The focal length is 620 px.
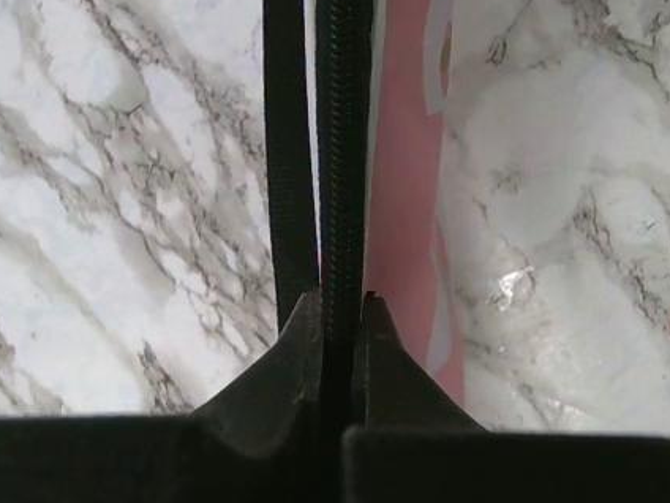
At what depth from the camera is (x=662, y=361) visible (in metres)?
0.30

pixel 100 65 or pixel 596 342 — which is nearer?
pixel 596 342

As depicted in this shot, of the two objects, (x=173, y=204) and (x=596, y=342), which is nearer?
(x=596, y=342)

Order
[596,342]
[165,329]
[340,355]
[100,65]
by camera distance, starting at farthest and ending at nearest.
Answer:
[165,329] > [100,65] > [596,342] > [340,355]

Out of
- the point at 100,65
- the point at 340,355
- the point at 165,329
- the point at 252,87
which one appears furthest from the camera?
the point at 165,329

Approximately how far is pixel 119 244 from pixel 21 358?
11.5 centimetres

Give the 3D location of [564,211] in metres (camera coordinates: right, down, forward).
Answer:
(0.112, -0.020, 0.293)

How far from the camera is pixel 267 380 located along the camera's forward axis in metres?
0.10

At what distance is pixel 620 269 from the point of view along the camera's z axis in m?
0.29

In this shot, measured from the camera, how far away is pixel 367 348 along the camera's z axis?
10.9 cm

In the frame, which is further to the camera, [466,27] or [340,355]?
[466,27]

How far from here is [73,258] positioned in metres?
0.39

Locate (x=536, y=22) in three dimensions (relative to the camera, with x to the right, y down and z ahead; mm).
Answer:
(93, -106, 277)

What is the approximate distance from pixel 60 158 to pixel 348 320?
0.31m

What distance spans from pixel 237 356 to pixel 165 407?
2.53 inches

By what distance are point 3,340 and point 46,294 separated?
0.05m

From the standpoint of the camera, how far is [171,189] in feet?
1.16

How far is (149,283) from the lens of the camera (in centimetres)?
37.3

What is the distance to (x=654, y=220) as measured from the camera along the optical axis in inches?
11.10

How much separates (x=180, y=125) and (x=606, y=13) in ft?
0.73

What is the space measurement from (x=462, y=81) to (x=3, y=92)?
267 millimetres

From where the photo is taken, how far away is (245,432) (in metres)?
0.07

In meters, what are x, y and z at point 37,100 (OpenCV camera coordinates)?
(-0.172, -0.088, 0.366)
